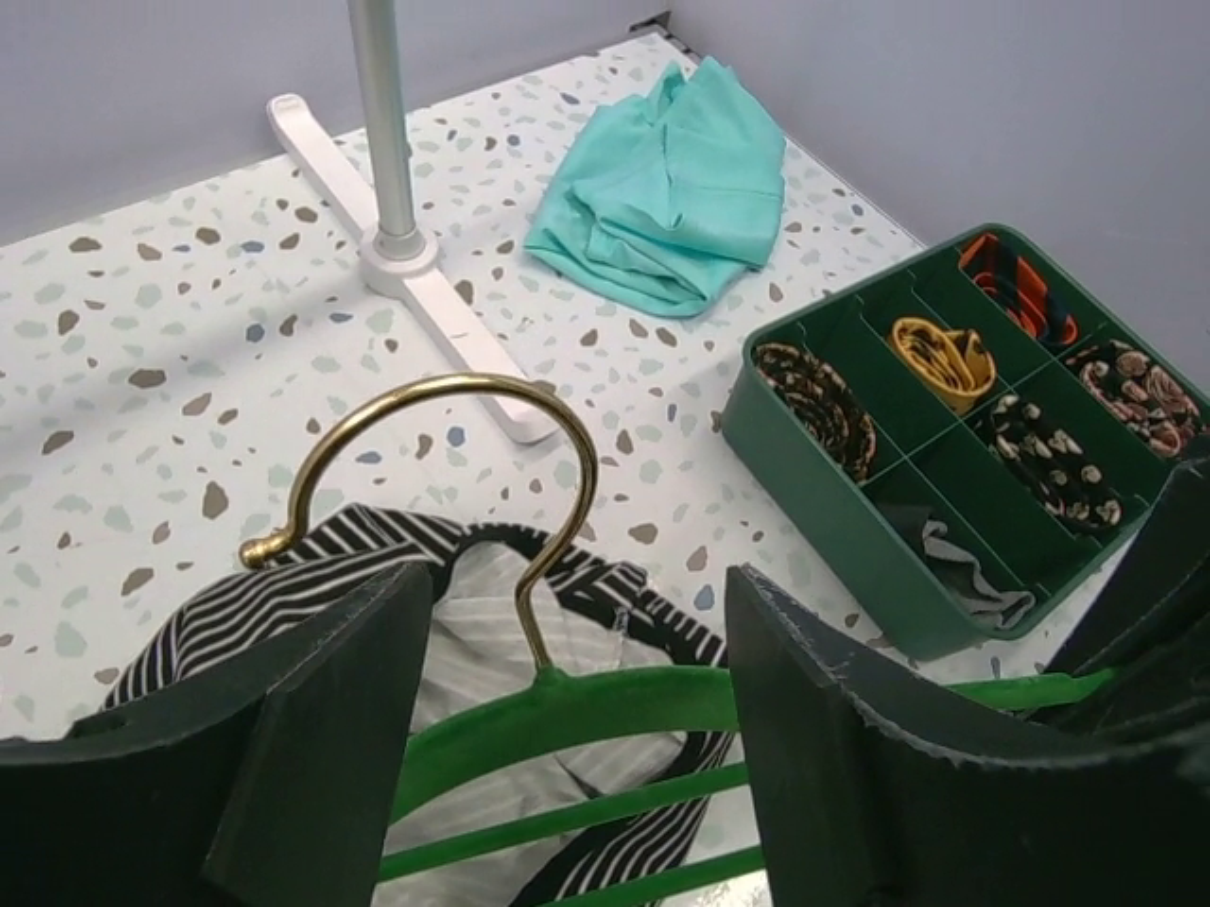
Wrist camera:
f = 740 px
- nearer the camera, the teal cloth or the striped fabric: The striped fabric
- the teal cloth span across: 0.194 meters
